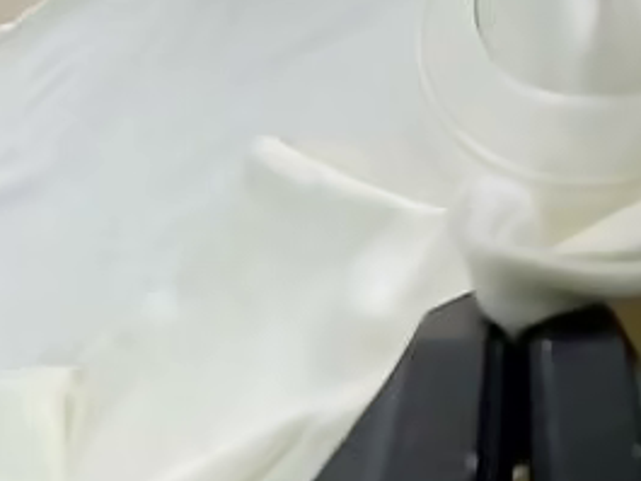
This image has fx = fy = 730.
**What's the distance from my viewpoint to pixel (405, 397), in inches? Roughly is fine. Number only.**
3

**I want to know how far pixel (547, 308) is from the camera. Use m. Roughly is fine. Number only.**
0.08

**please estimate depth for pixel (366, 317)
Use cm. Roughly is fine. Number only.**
16

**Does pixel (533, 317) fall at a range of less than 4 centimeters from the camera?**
No.

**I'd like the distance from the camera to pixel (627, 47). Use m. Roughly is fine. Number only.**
0.14

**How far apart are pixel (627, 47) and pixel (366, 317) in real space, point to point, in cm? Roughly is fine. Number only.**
8

